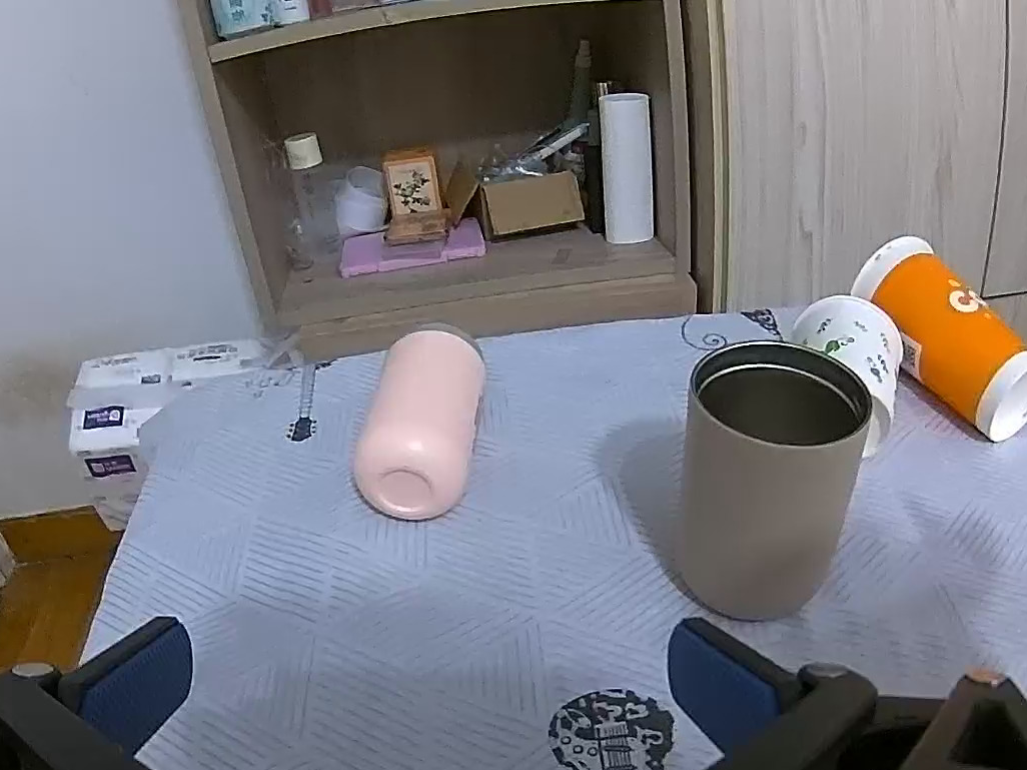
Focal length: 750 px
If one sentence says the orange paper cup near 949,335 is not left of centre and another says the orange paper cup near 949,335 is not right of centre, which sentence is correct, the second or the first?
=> the first
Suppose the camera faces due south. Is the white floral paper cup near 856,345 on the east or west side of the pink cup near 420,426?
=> west
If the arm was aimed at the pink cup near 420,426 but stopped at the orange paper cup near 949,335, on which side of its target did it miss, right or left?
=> right
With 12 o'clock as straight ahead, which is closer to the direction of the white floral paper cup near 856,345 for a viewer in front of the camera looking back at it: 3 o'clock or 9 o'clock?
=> 9 o'clock
